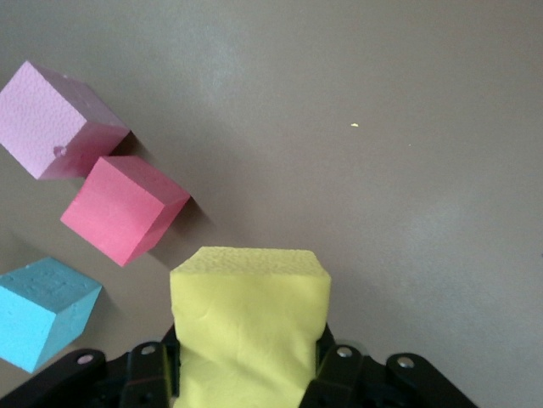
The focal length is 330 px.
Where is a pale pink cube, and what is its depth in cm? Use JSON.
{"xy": [59, 119], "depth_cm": 23.4}
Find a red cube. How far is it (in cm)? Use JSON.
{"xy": [122, 208], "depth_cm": 24.2}
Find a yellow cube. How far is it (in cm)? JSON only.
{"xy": [249, 326], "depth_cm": 12.4}
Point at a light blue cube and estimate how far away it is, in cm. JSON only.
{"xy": [44, 311], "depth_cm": 25.7}
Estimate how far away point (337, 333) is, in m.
0.304
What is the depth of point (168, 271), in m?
0.309
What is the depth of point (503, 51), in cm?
25.9
